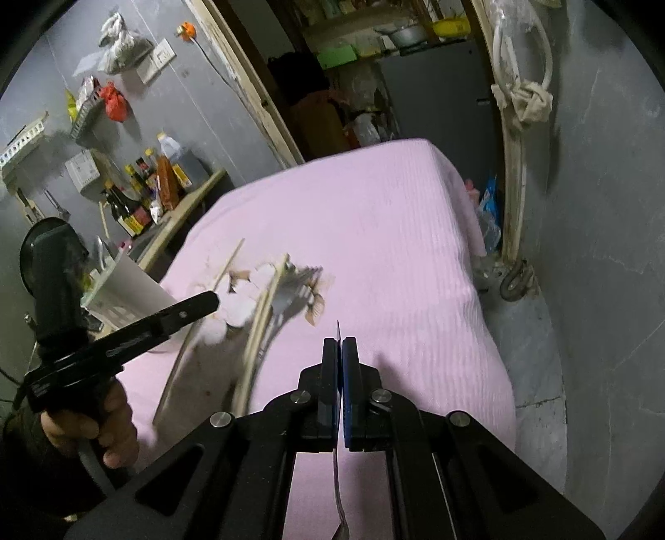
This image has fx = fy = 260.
Where along the depth axis is the fork at (291, 290), counting from the camera?
~23.1 centimetres
What's the z-distance of pixel (376, 408) from the camera?
~7.5 centimetres
Find the depth of the grey floor at (532, 353).
~66.9 centimetres
How far is it from pixel (208, 157) over to the fork at (291, 290)?
~77.7 centimetres
Between the thin metal utensil at (337, 490) and the grey floor at (532, 353), what's the distance?
~89.7 centimetres
Is it the thin metal utensil at (337, 490) or pixel (208, 157) that's farther from the camera?
pixel (208, 157)
how much further is pixel (131, 223) than pixel (321, 238) from the cam
~43.1 centimetres
Is pixel (488, 195) more than 150 centimetres from where the picture was taken? Write 1 for yes and 0 for no.
0
